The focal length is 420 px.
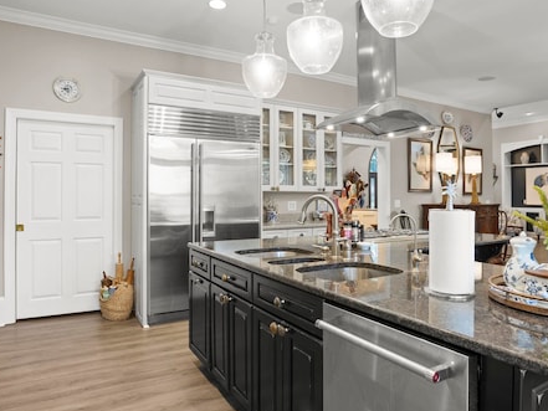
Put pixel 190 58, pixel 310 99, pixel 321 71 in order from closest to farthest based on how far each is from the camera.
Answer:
pixel 321 71, pixel 190 58, pixel 310 99

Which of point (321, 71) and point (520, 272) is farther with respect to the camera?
point (321, 71)

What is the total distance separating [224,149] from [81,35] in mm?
1858

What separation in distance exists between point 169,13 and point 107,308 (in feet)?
9.75

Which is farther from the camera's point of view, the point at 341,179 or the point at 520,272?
the point at 341,179

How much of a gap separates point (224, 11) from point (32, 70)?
1970mm

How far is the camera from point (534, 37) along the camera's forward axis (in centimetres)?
470

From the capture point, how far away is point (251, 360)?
2068 millimetres

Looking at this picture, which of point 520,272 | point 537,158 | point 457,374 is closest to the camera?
point 457,374

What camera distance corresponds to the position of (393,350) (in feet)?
3.88

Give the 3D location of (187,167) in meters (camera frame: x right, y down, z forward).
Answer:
(-0.89, -0.39, 4.28)

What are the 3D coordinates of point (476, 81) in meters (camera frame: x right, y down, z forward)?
(3.05, -1.87, 6.28)

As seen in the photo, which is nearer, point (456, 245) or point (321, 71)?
point (456, 245)

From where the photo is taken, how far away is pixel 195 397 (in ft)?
8.24

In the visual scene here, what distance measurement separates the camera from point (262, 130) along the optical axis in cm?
524

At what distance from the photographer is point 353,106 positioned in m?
6.20

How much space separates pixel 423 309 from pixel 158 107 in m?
3.60

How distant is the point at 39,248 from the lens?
4202 millimetres

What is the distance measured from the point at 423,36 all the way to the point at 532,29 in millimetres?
1122

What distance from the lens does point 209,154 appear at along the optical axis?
14.5 feet

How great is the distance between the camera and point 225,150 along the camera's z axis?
14.8ft

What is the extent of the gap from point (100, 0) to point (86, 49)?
708mm

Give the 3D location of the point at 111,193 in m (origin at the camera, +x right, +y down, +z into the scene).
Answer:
(-1.75, -0.13, 4.52)
